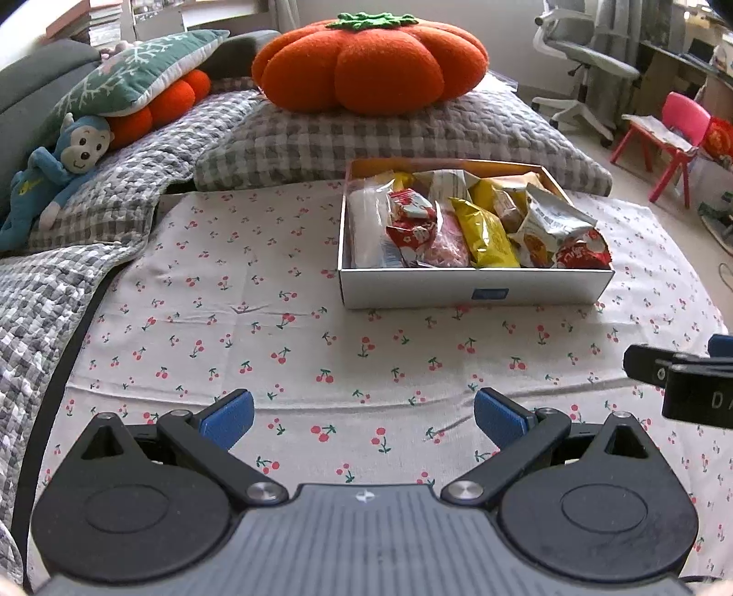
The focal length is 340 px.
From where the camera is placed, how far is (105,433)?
0.234 feet

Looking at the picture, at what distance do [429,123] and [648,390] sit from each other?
1.371ft

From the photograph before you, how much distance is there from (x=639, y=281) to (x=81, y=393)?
0.619 m

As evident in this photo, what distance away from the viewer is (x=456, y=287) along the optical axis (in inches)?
10.63

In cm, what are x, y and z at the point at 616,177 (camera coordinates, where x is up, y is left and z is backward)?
(58.8, -111.1, -110.0)

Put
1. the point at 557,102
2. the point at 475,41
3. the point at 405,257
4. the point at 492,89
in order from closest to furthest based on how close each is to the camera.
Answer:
the point at 405,257 → the point at 475,41 → the point at 492,89 → the point at 557,102

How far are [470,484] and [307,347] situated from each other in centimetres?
22.8

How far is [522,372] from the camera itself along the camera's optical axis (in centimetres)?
24.6

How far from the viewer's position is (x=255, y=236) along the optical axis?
1.243 ft

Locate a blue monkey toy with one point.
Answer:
(50, 169)

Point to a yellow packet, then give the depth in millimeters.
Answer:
(485, 231), 270 millimeters

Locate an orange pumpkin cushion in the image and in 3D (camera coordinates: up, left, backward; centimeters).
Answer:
(371, 63), at (30.0, -1.0, -33.5)

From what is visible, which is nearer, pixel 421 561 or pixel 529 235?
pixel 421 561

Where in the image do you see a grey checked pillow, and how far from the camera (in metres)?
[390,133], 0.412 metres

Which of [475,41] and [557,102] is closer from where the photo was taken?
[475,41]

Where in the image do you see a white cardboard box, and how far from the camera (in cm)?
[476, 288], 26.9 cm

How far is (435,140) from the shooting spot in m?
0.409

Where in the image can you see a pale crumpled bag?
[549, 220]

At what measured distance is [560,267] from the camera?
0.959 feet

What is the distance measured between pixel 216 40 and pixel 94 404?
786mm

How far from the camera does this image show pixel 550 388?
0.770 ft

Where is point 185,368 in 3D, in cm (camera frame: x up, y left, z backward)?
(-5.0, 15.6, -26.9)

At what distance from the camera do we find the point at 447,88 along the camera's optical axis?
38.3 centimetres
